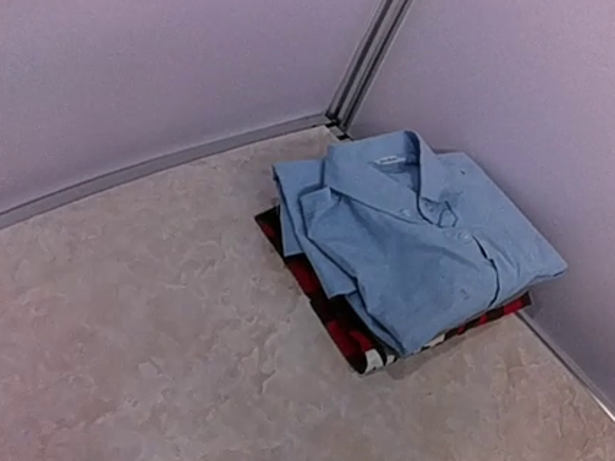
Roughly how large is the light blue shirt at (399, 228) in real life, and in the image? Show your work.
True span ≈ 22.4 cm
Edge pixels: (327, 151), (479, 314)
Apparent span = √((479 - 327)² + (314 - 151)²) = 223 px
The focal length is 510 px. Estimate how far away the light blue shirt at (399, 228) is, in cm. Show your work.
Distance from the camera = focal length · true span / apparent span = 510 · 22.4 / 223 = 51.2 cm
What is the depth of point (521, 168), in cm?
61.8
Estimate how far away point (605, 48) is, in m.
0.490
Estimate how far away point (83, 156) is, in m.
0.455
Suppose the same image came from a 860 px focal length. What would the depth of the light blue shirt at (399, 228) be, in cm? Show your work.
Distance from the camera = focal length · true span / apparent span = 860 · 22.4 / 223 = 86.4 cm
